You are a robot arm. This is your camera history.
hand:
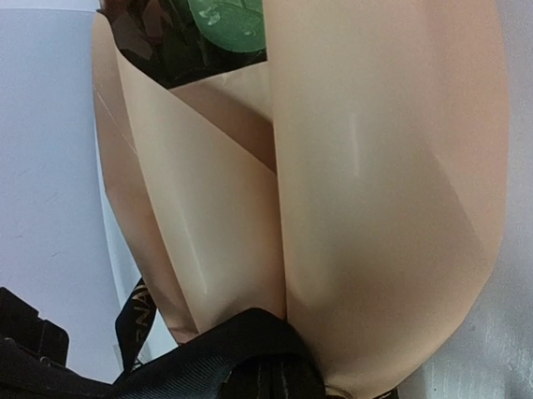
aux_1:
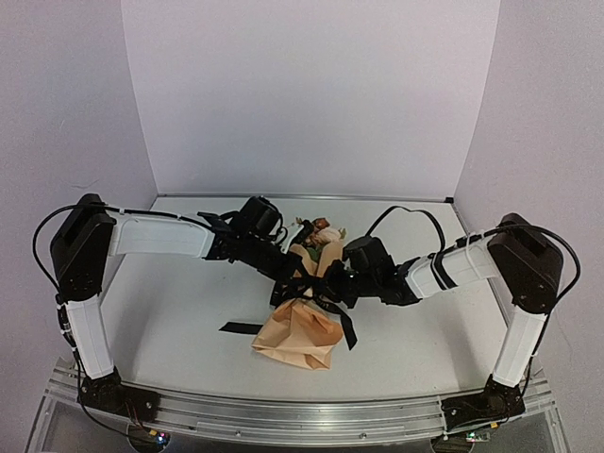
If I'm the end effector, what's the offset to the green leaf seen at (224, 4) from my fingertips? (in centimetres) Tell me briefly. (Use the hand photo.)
1.8 centimetres to the left, 9.7 centimetres up and 6.0 centimetres forward to get there.
